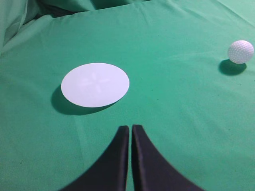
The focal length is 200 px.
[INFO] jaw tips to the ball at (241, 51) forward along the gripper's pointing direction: 22.9 cm.
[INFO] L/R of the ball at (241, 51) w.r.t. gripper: Right.
